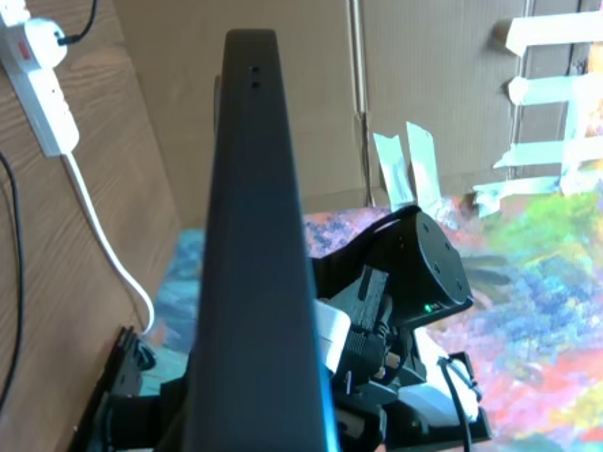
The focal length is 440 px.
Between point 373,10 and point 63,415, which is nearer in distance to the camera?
point 63,415

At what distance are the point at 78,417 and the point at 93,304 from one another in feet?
0.474

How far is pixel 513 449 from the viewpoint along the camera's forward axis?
1470mm

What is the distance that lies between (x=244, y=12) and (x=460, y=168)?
555 millimetres

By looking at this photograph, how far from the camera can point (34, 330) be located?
17.92 inches

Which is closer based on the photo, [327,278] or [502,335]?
[327,278]

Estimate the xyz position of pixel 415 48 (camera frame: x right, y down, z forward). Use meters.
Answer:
(0.215, -0.339, 0.865)

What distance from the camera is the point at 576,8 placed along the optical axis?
33.36 inches

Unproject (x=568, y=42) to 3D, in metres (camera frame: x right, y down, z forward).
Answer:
(0.495, -0.343, 0.873)

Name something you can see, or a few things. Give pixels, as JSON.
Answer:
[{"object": "phone", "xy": [256, 253]}]

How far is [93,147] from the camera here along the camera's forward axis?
0.639 metres

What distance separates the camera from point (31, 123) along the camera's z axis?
49.1cm

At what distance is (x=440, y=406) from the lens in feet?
1.461

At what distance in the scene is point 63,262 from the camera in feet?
1.720

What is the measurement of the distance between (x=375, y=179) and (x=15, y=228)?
729 mm

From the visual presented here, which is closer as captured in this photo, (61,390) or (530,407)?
(61,390)

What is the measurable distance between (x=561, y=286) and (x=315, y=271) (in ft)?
3.575

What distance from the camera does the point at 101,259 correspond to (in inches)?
24.55
